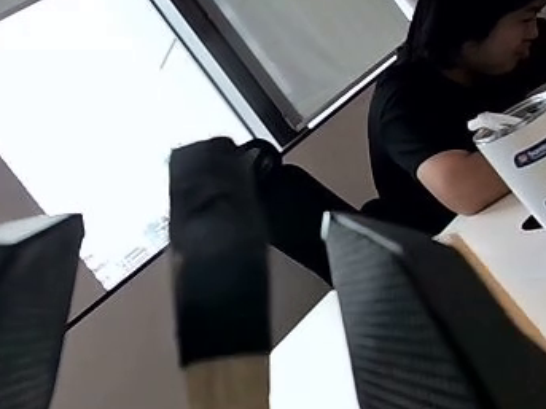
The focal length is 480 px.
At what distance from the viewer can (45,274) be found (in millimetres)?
77

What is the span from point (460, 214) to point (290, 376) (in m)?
0.409

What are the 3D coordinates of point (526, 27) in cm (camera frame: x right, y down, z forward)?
(45.6, -32.5, 98.8)

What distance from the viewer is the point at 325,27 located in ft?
8.224

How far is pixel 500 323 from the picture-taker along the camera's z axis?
70 mm

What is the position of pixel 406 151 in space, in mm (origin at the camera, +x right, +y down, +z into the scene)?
(245, -98, 965)

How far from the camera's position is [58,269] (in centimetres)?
8.2

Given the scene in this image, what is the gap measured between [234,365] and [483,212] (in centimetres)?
85.9

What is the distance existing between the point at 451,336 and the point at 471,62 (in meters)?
1.079

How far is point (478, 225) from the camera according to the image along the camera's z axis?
0.813 meters

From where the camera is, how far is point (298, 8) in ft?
8.077

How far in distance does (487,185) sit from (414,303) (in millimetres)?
837

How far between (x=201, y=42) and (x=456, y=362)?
7.473 ft

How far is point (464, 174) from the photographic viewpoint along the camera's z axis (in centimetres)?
86.0

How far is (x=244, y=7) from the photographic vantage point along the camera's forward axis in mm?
2340

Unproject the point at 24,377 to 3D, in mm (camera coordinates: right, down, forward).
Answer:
(-39, 28, 71)

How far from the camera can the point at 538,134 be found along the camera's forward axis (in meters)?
0.531
